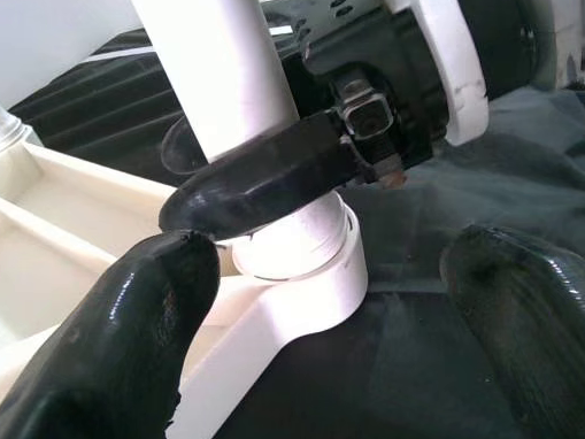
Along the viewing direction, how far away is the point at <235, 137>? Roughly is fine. The point at <235, 137> sits about 15 centimetres away.
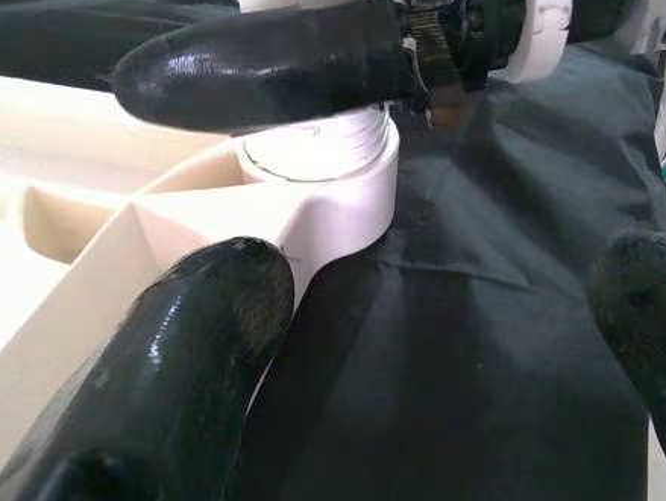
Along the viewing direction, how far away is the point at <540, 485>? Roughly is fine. The point at <540, 485> sits about 16 centimetres away.
